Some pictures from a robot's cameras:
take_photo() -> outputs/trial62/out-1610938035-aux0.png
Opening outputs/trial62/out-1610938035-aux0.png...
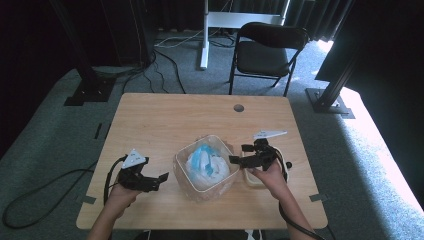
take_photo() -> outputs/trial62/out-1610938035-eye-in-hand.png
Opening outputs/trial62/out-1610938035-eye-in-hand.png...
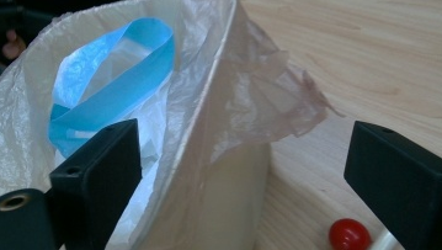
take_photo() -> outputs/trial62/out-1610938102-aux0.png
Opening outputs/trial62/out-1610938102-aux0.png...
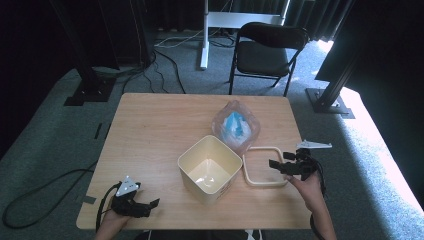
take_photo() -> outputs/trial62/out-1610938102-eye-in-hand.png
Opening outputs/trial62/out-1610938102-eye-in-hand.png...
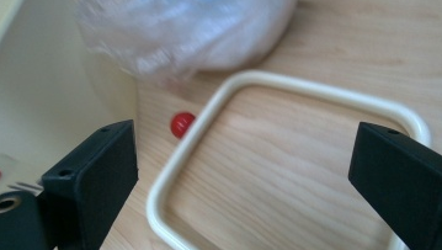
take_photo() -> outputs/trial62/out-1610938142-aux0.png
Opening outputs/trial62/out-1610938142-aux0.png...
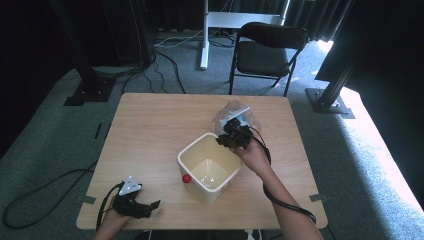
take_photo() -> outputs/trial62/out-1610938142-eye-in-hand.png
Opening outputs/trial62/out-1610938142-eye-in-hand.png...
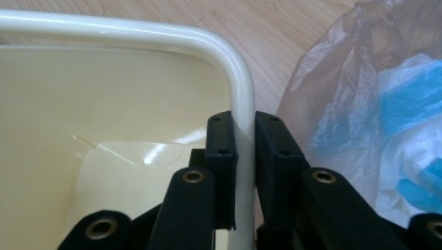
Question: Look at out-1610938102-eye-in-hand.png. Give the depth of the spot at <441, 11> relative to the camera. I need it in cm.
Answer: I'd say 23.6 cm.

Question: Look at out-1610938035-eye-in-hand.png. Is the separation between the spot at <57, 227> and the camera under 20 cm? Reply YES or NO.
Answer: YES

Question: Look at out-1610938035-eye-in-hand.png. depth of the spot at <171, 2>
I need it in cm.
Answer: It's 16.8 cm away.

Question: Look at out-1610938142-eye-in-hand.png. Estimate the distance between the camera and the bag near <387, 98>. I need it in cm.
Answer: About 14.6 cm.

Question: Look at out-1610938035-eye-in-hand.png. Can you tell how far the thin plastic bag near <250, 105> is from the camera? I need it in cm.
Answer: 12.2 cm, roughly.

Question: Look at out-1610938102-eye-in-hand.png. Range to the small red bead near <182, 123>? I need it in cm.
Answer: Depth: 23.1 cm.

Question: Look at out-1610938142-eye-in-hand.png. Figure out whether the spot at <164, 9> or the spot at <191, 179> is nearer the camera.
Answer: Pretty sure it's the spot at <191, 179>.

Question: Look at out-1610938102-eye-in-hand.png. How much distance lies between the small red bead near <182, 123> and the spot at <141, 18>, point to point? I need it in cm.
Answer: I get 9.0 cm.

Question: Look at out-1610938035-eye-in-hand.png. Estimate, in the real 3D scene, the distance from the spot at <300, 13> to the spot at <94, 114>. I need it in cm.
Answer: Close to 28.5 cm.

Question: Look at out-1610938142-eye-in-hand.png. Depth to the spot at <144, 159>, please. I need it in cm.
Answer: About 25.1 cm from the camera.

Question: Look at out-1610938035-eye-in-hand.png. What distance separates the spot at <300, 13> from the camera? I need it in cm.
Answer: I'd say 33.9 cm.

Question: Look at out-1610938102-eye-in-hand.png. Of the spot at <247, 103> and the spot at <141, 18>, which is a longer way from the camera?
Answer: The more distant is the spot at <247, 103>.

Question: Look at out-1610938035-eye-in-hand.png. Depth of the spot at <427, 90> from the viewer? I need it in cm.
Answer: Approximately 22.8 cm.

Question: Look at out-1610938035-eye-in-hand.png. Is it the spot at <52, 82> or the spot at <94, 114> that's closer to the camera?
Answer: The spot at <94, 114> is nearer the lens.

